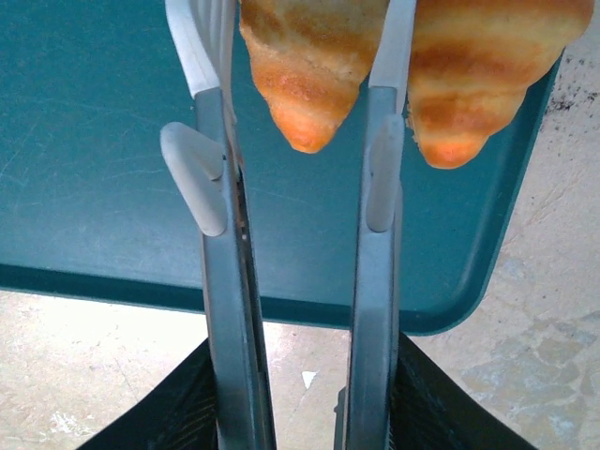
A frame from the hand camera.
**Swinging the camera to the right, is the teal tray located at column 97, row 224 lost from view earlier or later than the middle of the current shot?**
Earlier.

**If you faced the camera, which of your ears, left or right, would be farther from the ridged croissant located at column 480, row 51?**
Right.

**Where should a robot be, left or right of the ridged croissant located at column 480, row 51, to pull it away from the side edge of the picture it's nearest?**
Left.

